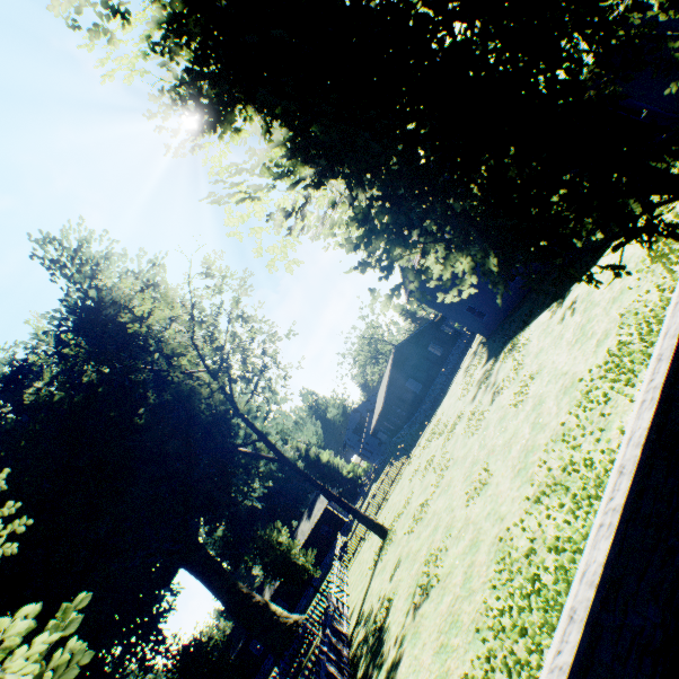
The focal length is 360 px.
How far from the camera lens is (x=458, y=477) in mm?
13198

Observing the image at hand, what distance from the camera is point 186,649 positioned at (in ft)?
54.3

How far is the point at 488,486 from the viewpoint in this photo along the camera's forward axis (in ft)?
32.2

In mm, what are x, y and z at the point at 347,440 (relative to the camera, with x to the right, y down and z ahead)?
(1575, 19452, 69559)

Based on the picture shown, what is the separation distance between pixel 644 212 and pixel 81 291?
1333 inches

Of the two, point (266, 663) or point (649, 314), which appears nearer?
point (649, 314)

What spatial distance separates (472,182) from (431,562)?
10697 millimetres

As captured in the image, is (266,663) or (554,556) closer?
(554,556)

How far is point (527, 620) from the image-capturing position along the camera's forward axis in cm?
524

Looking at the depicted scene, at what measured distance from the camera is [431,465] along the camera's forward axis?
1968 centimetres

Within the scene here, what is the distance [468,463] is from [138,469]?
18.7 m

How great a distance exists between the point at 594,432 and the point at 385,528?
16.8 metres

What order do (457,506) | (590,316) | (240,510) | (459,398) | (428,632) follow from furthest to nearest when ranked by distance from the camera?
(240,510) > (459,398) > (457,506) > (590,316) > (428,632)

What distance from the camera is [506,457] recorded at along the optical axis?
386 inches

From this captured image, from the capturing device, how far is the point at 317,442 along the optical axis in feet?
239

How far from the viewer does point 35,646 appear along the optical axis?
4.65 ft

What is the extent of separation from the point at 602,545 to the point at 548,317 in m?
12.1

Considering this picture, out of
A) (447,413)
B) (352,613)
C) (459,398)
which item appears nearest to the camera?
(352,613)

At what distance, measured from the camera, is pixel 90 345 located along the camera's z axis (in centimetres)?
2369

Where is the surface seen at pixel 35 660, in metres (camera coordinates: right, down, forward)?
(-1.98, 2.09, 2.35)

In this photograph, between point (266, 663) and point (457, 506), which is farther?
point (266, 663)

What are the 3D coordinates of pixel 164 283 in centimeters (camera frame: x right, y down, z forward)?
(-909, -288, 1866)

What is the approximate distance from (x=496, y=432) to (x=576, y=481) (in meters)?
5.92
